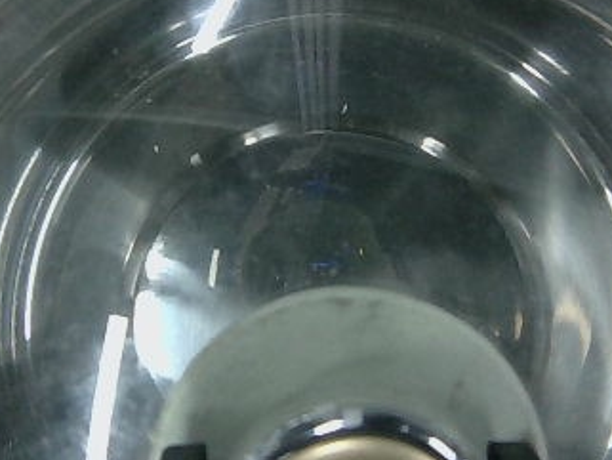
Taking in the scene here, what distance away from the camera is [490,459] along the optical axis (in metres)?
0.154

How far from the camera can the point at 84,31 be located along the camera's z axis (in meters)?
0.191

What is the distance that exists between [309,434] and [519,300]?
0.393ft

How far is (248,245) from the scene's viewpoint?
23.4cm

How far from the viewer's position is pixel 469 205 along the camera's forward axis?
0.233 meters

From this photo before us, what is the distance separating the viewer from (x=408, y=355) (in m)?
0.147

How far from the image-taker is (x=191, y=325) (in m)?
0.234

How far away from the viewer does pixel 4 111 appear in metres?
0.193

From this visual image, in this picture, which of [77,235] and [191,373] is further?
[77,235]

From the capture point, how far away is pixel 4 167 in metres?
0.201

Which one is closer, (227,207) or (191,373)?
(191,373)

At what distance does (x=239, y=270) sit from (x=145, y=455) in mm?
53

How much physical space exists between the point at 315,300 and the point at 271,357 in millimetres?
12

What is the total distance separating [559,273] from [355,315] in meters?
0.100

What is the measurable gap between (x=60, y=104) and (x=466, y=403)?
11.3 centimetres

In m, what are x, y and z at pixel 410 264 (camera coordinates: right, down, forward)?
(0.028, 0.009, 0.239)

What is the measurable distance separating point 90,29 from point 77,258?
0.061m

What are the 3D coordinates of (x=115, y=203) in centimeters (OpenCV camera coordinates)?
(-4.8, -0.7, 22.3)

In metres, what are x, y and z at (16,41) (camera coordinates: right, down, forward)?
(-0.061, -0.040, 0.184)

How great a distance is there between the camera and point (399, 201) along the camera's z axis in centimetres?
23.4
